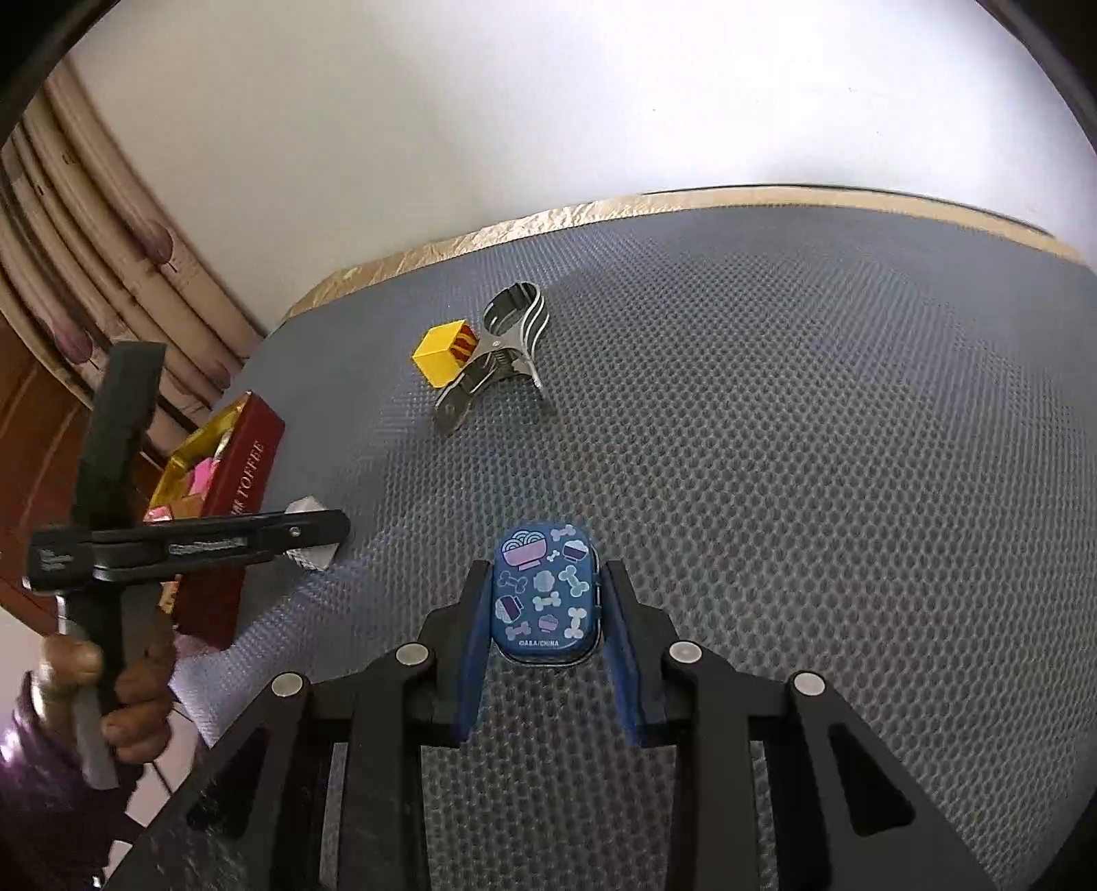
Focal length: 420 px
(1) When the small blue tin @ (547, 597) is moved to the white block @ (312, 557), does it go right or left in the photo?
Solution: Left
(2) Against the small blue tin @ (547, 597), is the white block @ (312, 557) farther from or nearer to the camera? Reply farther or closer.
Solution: Farther
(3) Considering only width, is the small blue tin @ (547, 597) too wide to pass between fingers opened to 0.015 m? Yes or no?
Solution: Yes
